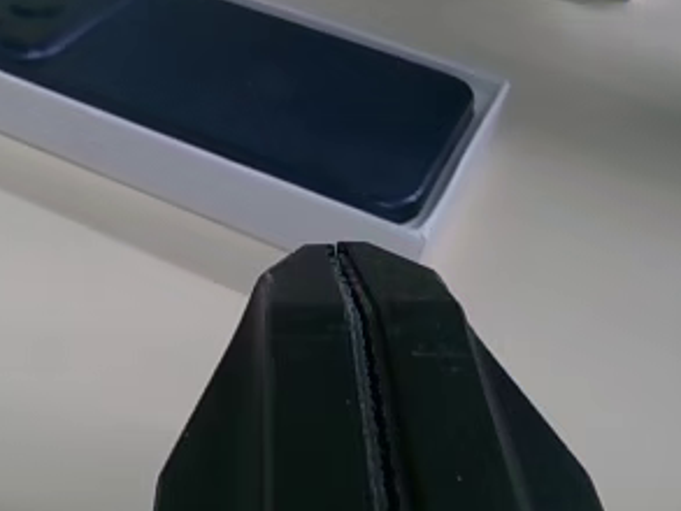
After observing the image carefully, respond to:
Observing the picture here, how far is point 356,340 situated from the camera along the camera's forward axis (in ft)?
0.239

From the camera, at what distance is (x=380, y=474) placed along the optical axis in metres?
0.063

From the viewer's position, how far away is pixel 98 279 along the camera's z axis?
22.7cm

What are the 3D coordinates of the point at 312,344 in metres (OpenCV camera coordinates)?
(-0.002, 0.007, 0.072)

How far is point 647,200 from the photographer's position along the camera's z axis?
29.6 cm

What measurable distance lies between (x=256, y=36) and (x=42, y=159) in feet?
0.243

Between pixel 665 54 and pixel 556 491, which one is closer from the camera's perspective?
pixel 556 491

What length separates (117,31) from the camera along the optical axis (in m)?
0.264

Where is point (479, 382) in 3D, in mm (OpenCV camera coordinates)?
(10, 9, 71)

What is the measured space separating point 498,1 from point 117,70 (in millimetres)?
197

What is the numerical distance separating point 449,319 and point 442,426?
1.3 centimetres

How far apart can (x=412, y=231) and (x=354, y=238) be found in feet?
0.047

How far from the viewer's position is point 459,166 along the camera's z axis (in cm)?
25.3

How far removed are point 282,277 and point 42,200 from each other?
0.591 feet

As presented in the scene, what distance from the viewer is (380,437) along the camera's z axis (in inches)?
2.55

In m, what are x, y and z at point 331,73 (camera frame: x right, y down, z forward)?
(-0.003, -0.054, 0.266)

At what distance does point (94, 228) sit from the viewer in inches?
9.47

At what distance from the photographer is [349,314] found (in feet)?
0.249

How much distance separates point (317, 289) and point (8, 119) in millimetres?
197
